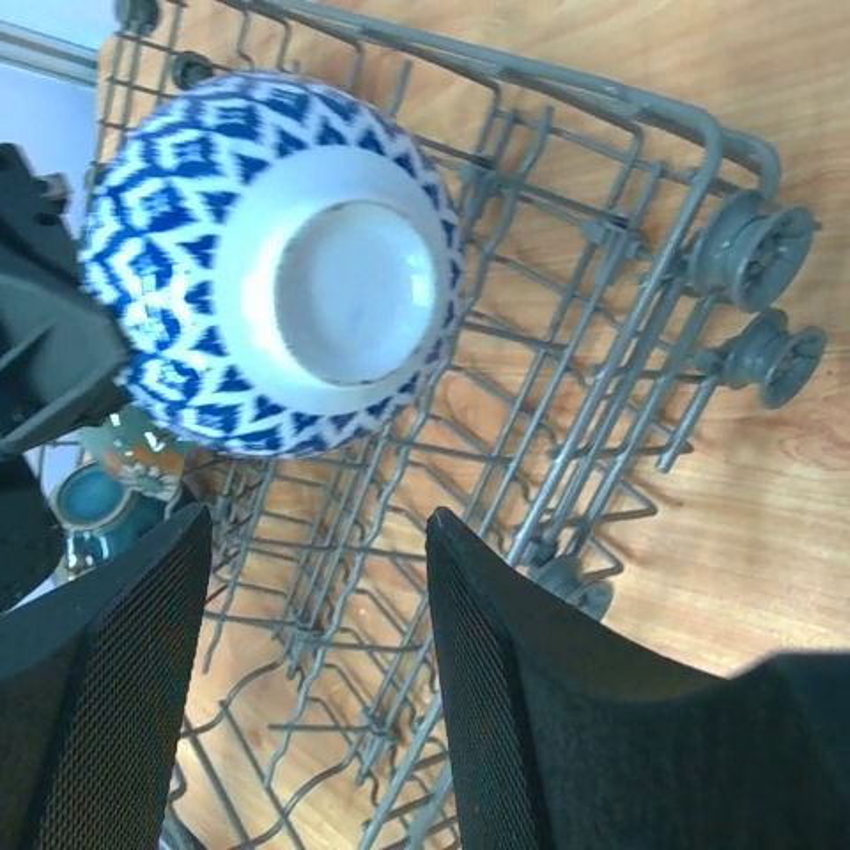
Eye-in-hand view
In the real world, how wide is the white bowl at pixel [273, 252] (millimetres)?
Around 95 mm.

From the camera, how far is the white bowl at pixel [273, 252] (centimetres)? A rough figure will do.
Around 18 cm.

